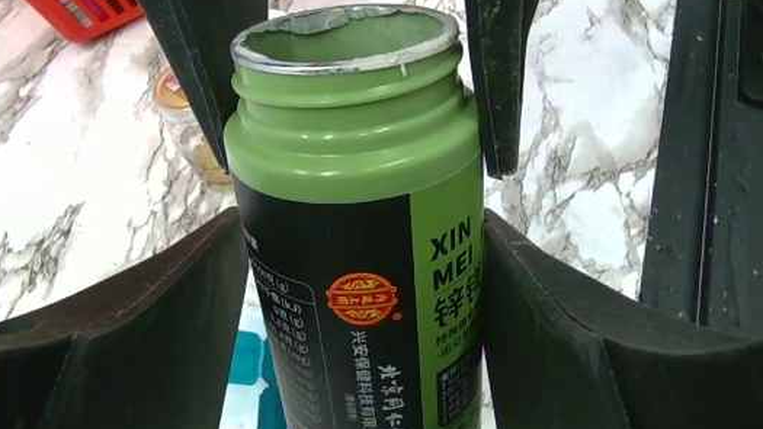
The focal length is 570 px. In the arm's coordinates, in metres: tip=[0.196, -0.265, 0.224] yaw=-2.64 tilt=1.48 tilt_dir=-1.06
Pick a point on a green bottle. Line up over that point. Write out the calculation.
Green bottle: at (352, 137)
Where the gripper would land: (417, 395)
Offset right in the picture ≈ 0.009 m (measured in the arm's xy plane; from this camera angle, the point appears left of the landing spot)
Offset up in the picture ≈ -0.017 m (measured in the arm's xy plane; from this camera angle, the point appears above the landing spot)
Picture right, in the arm's axes = (cos(yaw), sin(yaw)) = (cos(-2.64), sin(-2.64)) = (-0.877, -0.481)
Picture up, in the arm's axes = (-sin(yaw), cos(yaw)) = (0.481, -0.877)
Move = offset right × picture right + offset up × picture up = 0.009 × (-0.877, -0.481) + (-0.017) × (0.481, -0.877) = (-0.016, 0.011) m
Target = tip + move = (0.196, -0.265) + (-0.016, 0.011) = (0.180, -0.254) m
Distance to move = √((-0.016)² + 0.011²) = 0.019 m
Lined up to begin with (within 0.02 m)? 0.019 < 0.02, so yes
